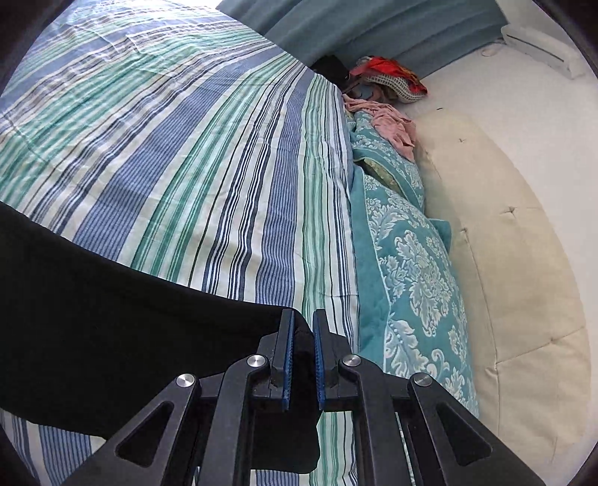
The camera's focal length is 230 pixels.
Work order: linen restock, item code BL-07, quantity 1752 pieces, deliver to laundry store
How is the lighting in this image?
Soft and fairly even
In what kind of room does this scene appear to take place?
A bedroom
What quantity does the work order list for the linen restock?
1752 pieces
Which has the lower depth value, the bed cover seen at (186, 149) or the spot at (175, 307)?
the spot at (175, 307)
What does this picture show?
A gripper holds or hovers at the edge of a black cloth lying on a striped bed, with patterned pillows and a padded cream headboard to the right.
